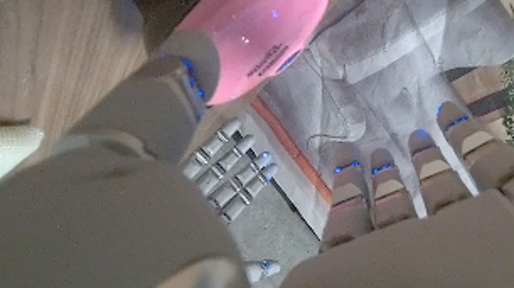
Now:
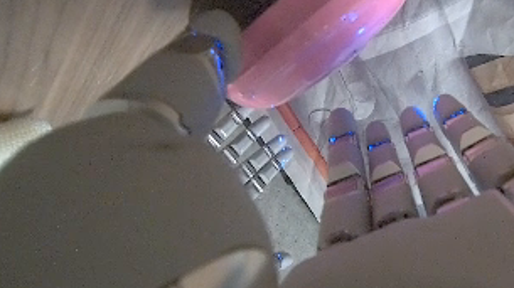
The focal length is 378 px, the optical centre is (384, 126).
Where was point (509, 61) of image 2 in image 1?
[484, 71]
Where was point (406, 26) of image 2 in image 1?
[387, 47]
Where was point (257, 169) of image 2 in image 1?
[243, 183]
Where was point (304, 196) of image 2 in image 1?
[309, 222]
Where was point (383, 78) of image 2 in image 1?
[371, 99]
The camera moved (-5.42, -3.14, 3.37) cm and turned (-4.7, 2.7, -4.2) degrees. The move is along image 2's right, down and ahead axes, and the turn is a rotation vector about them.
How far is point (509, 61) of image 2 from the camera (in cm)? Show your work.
In image 1: (484, 71)
Lens distortion: small
Without the rotation = (484, 71) rotated by (4.7, -2.7, 4.2) degrees = (471, 47)
Shift in x = 471 - 509 = -38 px
Pixels from centre = 471 - 384 = 87 px
Depth = (focal length · move right - pixels from centre · move ahead) / shift = (378 · (-5.42) - 87 · 3.37) / (-38) = (-2048.76 - 293.19) / (-38) = -2341.95 / (-38) = 61.6 cm
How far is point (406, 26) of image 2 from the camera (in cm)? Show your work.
In image 1: (387, 47)
Lens distortion: small, but non-square pixels can throw off triangulation
Depth by eye ≈ 65.7 cm
